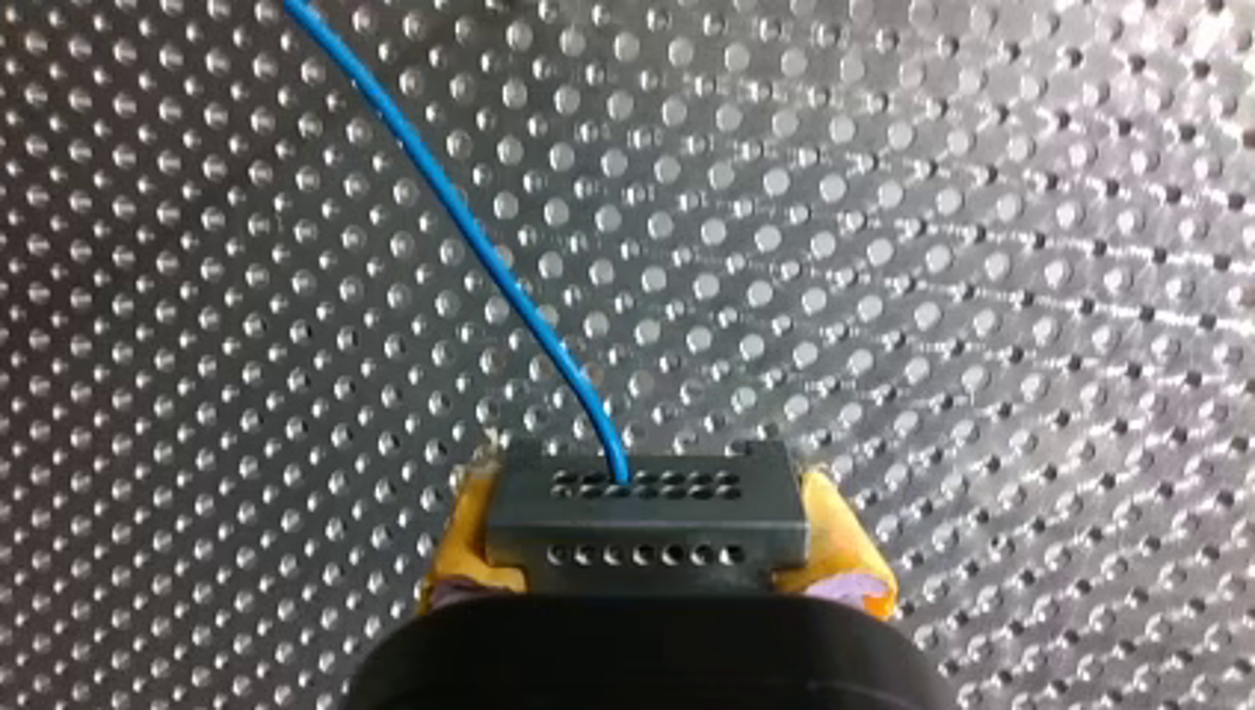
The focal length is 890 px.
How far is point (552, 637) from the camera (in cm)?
8.3
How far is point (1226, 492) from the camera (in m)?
0.316
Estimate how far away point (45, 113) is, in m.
0.364
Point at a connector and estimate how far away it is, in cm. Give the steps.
Position in the image: (646, 519)
Endpoints: (486, 517), (803, 517)
Apparent size = 803 − 486 = 317 px
Physical size ≈ 4.3 cm
Depth = focal length × physical size / apparent size = 890 × 4.3 / 317 = 12.1 cm
